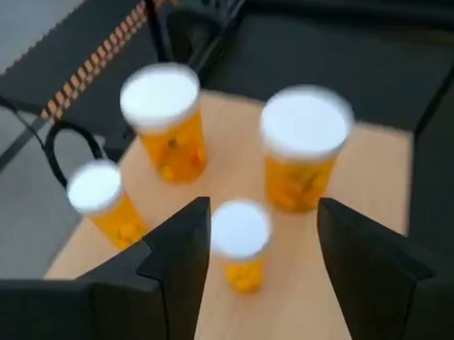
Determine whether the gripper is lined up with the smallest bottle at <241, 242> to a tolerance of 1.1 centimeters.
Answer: No
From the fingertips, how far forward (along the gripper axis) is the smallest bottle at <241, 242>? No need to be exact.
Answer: Around 2 centimeters to go.
